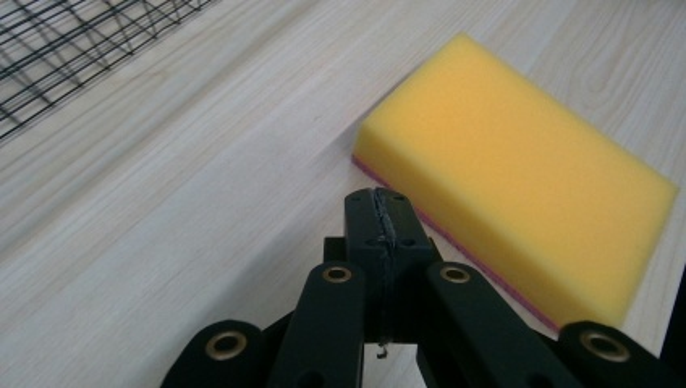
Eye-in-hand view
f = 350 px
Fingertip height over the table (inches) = 1.2
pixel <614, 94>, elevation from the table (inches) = 0.0
